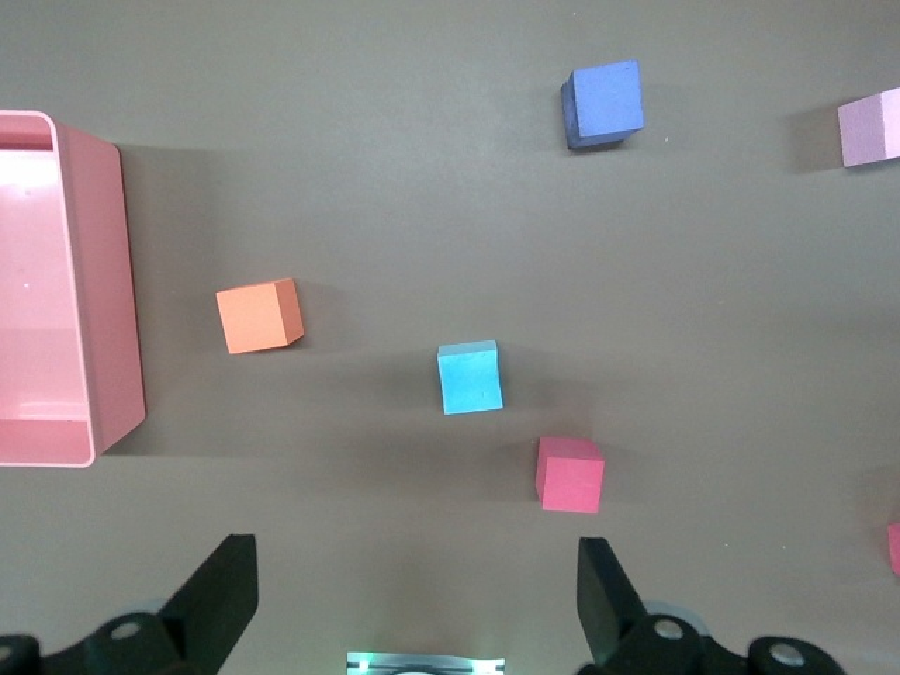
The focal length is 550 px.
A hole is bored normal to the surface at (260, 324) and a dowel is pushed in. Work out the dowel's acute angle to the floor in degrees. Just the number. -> 90
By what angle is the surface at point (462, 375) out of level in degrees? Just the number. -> 4
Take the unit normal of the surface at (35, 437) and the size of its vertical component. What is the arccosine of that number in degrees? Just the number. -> 87
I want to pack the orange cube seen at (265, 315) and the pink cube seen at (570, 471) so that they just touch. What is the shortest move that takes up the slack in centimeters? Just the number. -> 27.6
